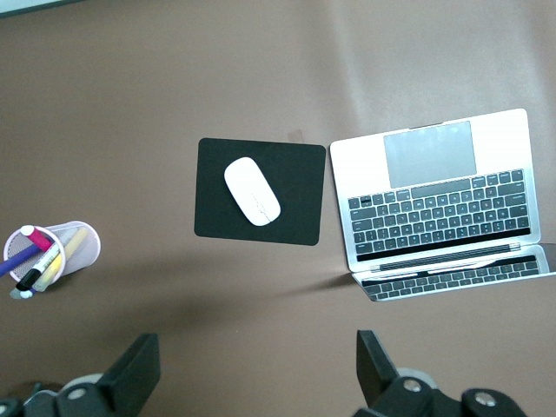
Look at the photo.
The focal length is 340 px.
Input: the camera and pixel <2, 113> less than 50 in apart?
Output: yes
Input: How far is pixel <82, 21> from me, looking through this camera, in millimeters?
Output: 545 mm
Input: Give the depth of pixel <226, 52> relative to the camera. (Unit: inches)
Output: 21.0 in
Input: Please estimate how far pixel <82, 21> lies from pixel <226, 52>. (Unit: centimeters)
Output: 24.5 cm
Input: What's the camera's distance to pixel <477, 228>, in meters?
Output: 0.527 m
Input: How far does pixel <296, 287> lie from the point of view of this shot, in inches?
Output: 21.9 in
